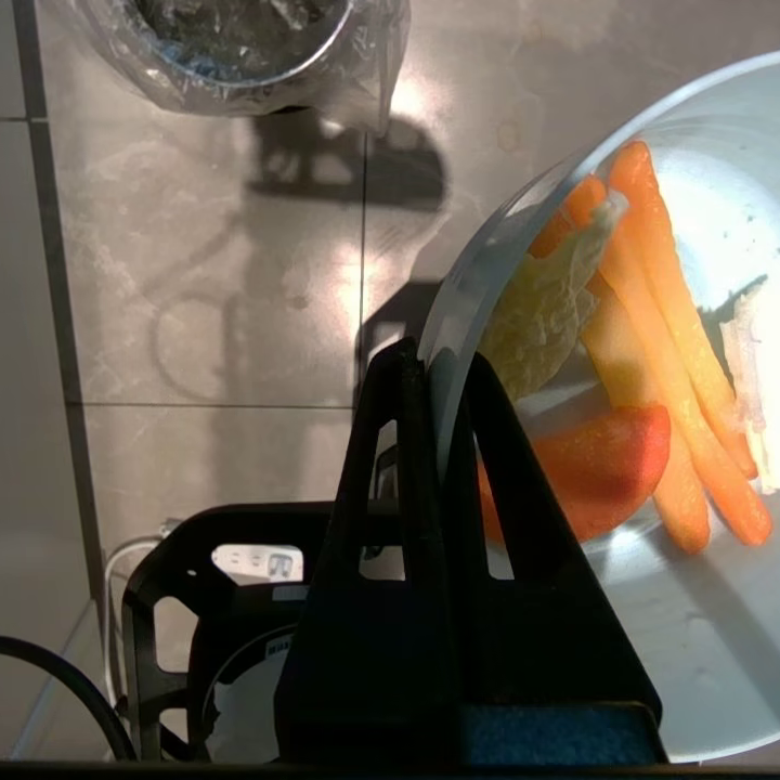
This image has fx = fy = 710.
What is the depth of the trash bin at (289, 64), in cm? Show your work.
Real size: about 23.8 cm
Endpoints: (108, 64), (401, 64)
Apparent size = 401 - 108 = 293 px
Distance from the camera = focal length * real size / apparent size = 710 * 23.8 / 293 = 57.7 cm
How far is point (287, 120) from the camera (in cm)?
81.5
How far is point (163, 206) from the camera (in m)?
0.845
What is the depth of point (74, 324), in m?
0.896
